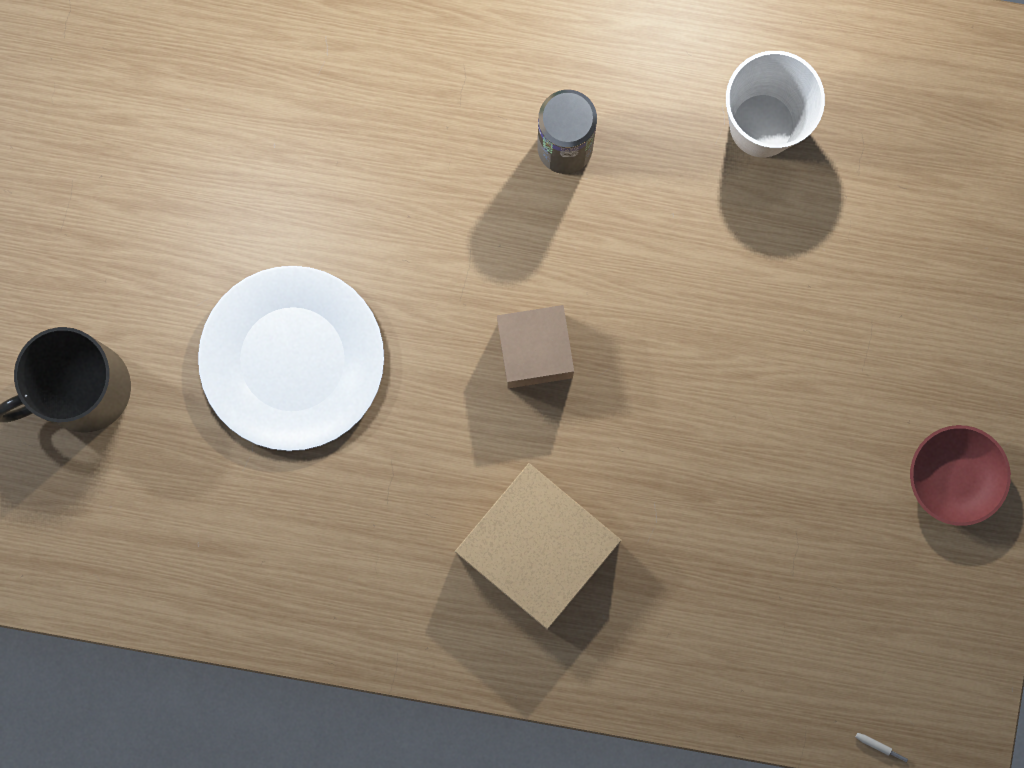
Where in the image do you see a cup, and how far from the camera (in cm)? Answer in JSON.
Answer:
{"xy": [773, 102], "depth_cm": 218.6}

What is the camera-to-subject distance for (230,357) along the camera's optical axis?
7.086ft

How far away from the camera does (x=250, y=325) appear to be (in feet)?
7.106

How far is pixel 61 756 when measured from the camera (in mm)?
2914

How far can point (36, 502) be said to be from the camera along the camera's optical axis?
84.84 inches

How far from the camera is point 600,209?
2181mm

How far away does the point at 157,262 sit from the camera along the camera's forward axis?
2.178 metres

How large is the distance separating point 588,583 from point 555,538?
7.1 centimetres

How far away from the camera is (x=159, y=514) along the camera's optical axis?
7.065ft

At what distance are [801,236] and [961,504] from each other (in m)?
0.295

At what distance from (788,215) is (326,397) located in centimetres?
47.3

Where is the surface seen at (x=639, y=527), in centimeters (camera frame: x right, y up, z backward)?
(12.0, -13.5, -215.0)

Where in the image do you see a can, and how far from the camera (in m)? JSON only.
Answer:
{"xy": [566, 131], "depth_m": 2.052}

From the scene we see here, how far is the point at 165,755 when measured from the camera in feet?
9.560

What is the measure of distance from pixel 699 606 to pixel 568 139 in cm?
45.5

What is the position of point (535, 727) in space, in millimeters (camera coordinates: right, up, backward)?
(30, -438, -2915)
